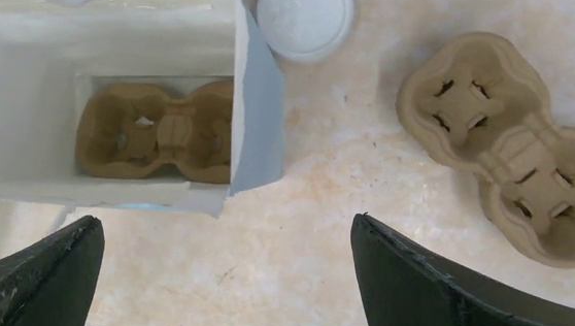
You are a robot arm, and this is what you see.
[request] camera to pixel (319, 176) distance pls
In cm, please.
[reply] It's 48.2 cm away.
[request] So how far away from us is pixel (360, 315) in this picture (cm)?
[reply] Looks like 48.2 cm.
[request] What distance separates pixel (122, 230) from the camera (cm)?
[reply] 50.3 cm or so.
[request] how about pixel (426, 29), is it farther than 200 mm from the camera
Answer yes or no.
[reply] yes
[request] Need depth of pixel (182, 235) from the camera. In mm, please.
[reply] The depth is 497 mm.
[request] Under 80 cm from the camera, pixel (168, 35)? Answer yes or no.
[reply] yes
